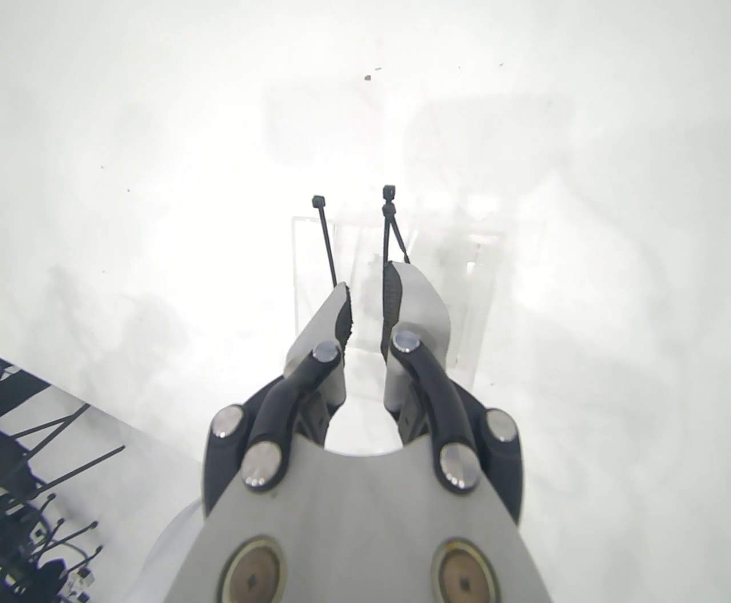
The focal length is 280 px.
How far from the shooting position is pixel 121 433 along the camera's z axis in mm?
1820

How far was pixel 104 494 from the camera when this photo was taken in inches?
89.29

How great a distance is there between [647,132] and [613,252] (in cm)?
5.1

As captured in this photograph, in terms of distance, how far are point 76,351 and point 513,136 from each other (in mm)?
454

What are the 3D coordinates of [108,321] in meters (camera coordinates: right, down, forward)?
(-0.260, 0.032, 0.250)

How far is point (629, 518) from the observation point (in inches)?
6.17

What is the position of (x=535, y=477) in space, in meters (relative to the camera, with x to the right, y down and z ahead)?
(0.108, 0.122, 0.167)

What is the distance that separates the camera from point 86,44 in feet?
0.54

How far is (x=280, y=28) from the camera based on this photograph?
0.13 meters

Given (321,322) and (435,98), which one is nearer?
(321,322)

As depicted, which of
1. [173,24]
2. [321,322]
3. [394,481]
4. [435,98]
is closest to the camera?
[394,481]

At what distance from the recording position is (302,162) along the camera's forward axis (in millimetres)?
152

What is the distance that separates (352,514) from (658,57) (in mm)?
191

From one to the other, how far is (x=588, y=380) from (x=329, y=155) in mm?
193

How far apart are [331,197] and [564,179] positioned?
11.9 centimetres

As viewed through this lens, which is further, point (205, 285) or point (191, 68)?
point (205, 285)

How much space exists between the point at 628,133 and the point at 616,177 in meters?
0.02

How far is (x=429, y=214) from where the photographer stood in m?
0.14

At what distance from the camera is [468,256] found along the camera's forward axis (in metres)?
0.14

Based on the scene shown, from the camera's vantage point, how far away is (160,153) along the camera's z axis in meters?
0.18

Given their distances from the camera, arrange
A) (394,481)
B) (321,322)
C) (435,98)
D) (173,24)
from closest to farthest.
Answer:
(394,481), (321,322), (435,98), (173,24)

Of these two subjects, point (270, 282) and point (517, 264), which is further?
point (270, 282)

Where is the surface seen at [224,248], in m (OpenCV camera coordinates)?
(-0.107, -0.030, 0.187)
